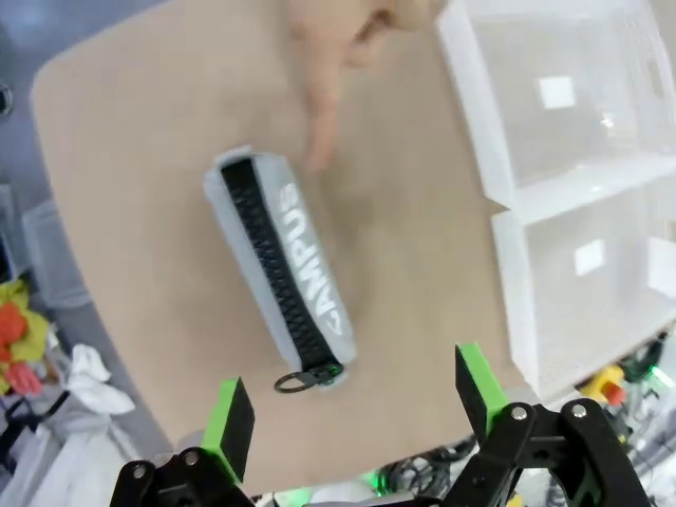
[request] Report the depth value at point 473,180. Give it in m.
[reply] ~0.377 m
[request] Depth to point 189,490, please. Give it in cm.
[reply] ~8.8 cm
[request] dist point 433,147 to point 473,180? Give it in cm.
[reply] ~5.6 cm
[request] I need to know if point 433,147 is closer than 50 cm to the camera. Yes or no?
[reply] yes
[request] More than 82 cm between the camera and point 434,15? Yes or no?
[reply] no
